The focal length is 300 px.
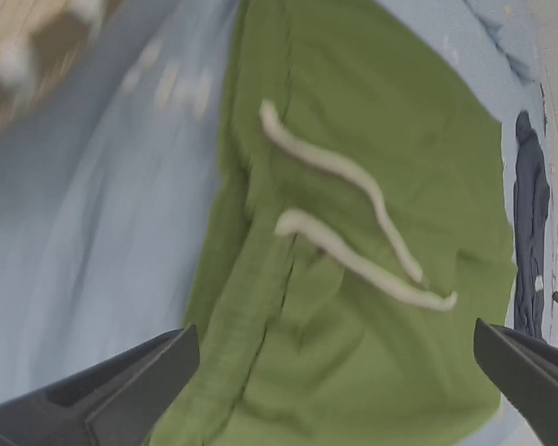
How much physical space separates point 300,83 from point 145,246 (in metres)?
0.134

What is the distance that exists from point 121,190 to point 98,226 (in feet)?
0.069

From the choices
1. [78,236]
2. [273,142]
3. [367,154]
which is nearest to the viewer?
[78,236]

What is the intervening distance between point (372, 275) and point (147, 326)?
0.142 m

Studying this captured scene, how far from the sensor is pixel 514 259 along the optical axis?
1.500 ft

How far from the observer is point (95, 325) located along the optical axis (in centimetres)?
14.1

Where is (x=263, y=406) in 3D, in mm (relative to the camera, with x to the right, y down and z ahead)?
(-12, 99, 153)

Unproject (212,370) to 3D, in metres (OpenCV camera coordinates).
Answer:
(-0.034, 0.071, 0.140)

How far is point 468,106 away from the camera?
34.0 centimetres

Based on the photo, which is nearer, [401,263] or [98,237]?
[98,237]

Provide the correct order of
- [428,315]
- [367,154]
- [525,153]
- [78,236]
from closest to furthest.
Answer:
1. [78,236]
2. [367,154]
3. [428,315]
4. [525,153]

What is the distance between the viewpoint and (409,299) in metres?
0.225

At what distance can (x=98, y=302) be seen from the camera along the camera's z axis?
0.143 meters

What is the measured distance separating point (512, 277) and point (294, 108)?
46.4cm

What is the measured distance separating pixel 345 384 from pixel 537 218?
68.2 centimetres

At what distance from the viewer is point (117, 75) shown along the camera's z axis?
0.142 meters

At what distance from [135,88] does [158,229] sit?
0.248ft

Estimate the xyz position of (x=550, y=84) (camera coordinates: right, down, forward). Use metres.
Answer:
(1.028, -0.511, 0.774)

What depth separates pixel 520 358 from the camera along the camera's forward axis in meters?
0.062

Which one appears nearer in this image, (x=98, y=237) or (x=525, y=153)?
(x=98, y=237)

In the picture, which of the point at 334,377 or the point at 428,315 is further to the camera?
the point at 428,315

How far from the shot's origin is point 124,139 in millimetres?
147

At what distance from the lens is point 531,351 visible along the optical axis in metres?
0.061
